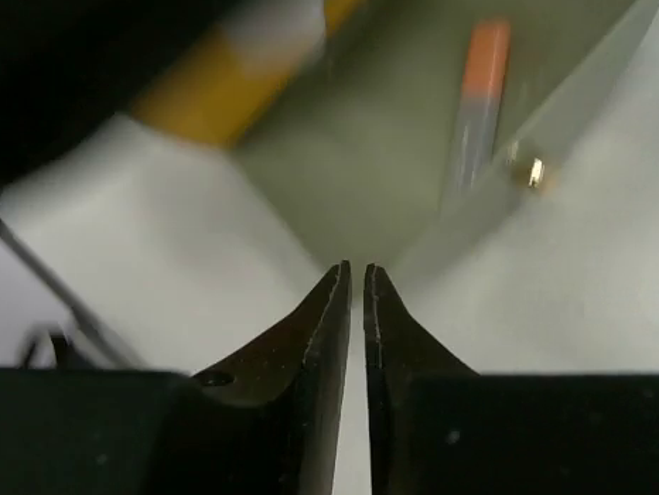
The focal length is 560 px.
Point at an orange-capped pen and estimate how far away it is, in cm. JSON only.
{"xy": [482, 98], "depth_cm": 31.2}
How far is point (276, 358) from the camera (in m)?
0.09
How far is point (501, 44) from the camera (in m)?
0.31
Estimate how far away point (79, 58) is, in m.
0.09
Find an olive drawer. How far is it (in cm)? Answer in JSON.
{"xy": [352, 140], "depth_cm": 36.2}
